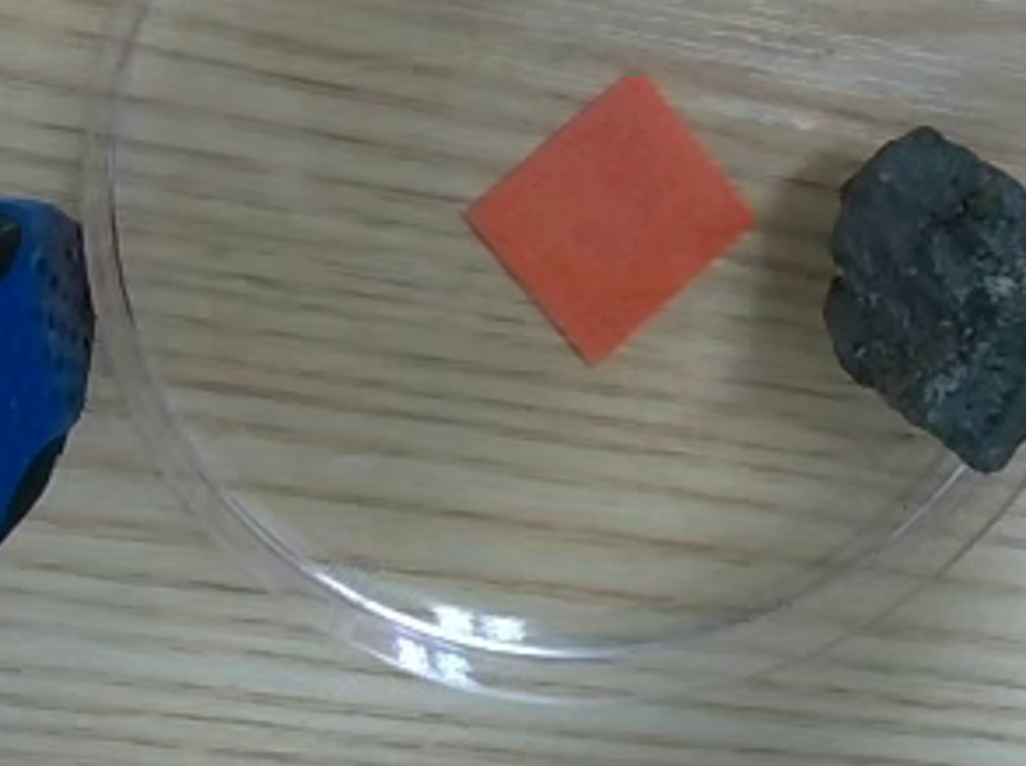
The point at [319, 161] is 0.0 centimeters above the table.
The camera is 12.6 centimeters above the table.
